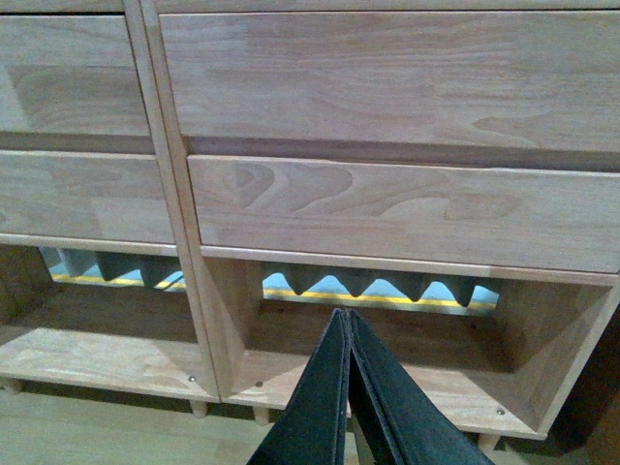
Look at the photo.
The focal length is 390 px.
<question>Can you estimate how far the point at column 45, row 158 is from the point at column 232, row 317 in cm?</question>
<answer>39.2</answer>
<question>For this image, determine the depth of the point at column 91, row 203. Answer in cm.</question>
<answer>53.6</answer>
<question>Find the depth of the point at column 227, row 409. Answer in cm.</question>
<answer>80.4</answer>
